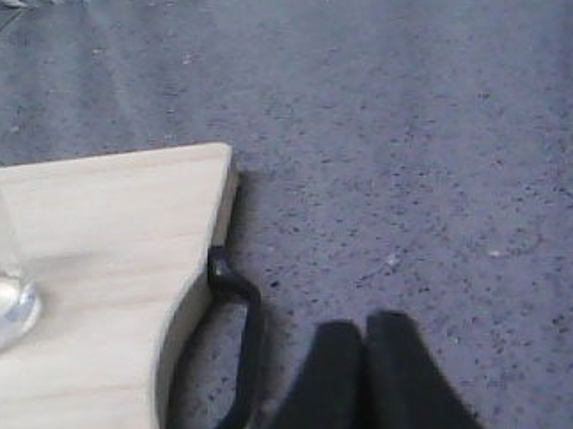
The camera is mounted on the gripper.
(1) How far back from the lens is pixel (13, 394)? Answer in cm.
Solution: 26.6 centimeters, roughly.
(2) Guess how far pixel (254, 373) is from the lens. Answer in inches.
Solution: About 10.6 inches from the camera.
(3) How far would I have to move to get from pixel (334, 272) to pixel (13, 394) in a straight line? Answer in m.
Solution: 0.115 meters
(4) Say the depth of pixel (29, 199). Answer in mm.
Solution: The depth is 375 millimeters.
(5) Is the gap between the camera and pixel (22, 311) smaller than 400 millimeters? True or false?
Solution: True.
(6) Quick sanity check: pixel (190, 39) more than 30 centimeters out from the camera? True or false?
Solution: True.
